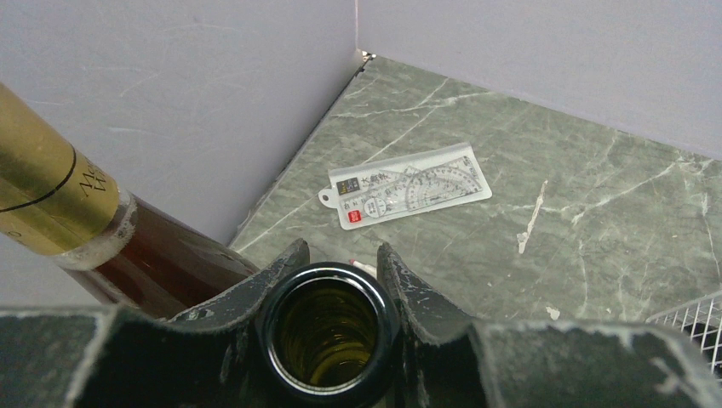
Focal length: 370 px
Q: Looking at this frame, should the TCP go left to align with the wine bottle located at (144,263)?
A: yes
